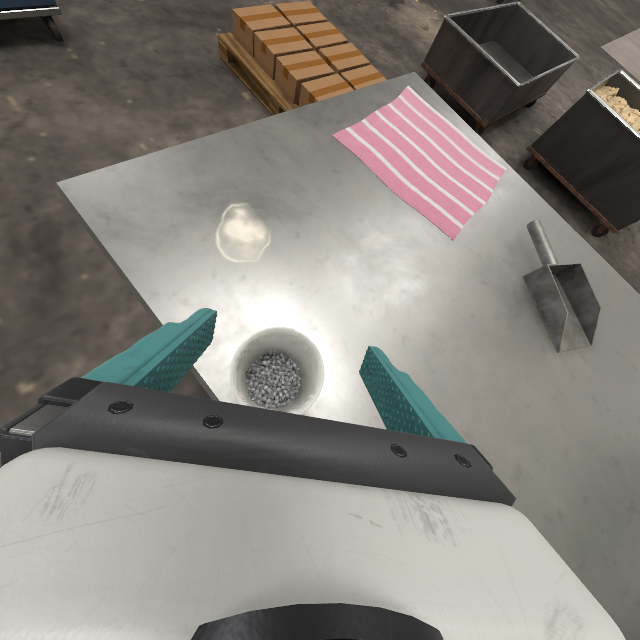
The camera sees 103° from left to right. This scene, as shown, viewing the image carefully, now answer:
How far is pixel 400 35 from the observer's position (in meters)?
2.45

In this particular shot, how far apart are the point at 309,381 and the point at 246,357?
70mm

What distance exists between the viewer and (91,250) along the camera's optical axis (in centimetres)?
113.2

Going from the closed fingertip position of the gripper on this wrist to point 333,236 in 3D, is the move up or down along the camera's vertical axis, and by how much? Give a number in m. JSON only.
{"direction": "up", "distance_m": 0.152}

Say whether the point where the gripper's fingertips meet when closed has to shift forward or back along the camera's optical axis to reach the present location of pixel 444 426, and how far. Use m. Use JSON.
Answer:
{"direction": "back", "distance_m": 0.075}

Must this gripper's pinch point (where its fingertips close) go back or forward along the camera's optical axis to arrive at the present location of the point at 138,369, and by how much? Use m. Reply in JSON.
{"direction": "back", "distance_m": 0.094}

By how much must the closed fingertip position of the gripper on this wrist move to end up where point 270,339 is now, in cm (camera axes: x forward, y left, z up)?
(7.5, 3.1, -0.3)

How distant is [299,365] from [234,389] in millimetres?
100

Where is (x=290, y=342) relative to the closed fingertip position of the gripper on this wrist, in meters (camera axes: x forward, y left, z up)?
(0.081, 0.011, -0.006)

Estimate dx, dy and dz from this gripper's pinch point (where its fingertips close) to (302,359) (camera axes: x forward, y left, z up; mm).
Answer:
(96, 0, -27)

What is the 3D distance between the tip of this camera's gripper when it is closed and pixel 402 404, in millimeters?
87

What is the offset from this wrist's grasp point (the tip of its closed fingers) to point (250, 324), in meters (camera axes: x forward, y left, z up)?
(0.144, 0.071, 0.011)

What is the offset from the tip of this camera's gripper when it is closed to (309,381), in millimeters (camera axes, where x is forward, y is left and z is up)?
(82, -9, -48)

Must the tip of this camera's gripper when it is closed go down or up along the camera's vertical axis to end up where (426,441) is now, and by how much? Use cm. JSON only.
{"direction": "down", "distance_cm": 2.0}

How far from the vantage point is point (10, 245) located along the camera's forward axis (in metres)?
1.06

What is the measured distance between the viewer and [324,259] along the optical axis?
15.26 inches

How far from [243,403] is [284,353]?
100 mm

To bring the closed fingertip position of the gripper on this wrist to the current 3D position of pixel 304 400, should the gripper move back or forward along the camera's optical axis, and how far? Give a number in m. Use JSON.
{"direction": "forward", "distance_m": 0.061}

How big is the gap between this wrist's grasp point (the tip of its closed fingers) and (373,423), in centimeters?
20.4

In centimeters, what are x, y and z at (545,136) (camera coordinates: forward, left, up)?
(197.3, -176.8, 143.8)
